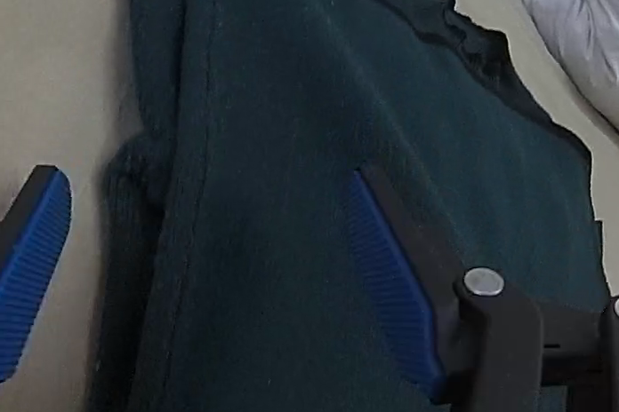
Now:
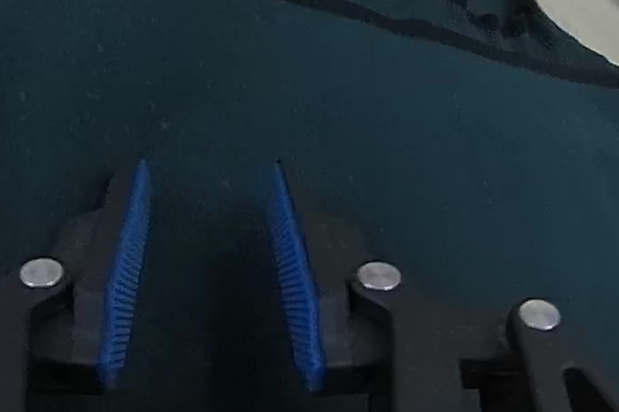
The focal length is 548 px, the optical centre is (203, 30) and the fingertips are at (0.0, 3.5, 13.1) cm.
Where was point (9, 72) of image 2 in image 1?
out of view
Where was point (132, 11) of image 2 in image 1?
out of view
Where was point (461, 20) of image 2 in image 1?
[459, 49]
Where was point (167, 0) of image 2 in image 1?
out of view
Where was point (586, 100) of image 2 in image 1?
[533, 136]
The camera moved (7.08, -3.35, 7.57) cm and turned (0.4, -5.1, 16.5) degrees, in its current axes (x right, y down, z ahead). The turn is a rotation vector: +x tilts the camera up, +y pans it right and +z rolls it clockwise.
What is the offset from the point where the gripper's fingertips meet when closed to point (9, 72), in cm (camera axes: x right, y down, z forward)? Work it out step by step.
Match in image 1: out of view, so can't triangulate
Depth by eye ≈ 12.6 cm
Right of the camera ≈ -4.7 cm
Down from the camera ≈ 1.0 cm
From the fingertips = (right, down, depth) - fingertips = (-4.7, 1.0, 12.6) - (0.0, 3.5, 13.1) = (-4.7, -2.5, -0.5) cm
Is that point where the fingertips would close? no
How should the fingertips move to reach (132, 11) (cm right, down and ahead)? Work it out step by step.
Match in image 1: out of view, so can't triangulate
Depth by eye ≈ 15.6 cm
Right of the camera = (x - centre x) * depth / focal length = (132 - 203) * 15.6 / 548 = -2.0 cm
Down from the camera = (y - centre y) * depth / focal length = (11 - 30) * 15.6 / 548 = -0.5 cm
From the fingertips = (right, down, depth) - fingertips = (-2.0, -0.5, 15.6) - (0.0, 3.5, 13.1) = (-2.0, -4.0, 2.5) cm
Is that point where the fingertips would close? no
